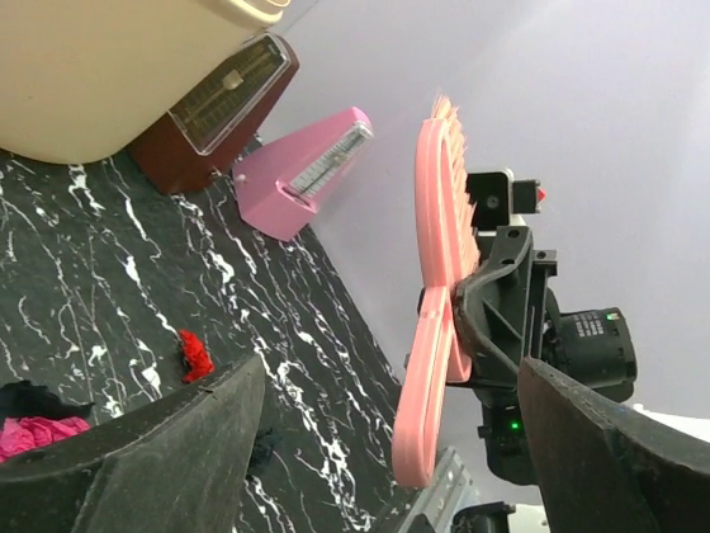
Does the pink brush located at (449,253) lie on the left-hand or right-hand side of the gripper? right
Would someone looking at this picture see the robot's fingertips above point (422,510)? yes
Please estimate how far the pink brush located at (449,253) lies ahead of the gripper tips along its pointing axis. 73 mm
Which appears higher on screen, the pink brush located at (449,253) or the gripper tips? the pink brush located at (449,253)
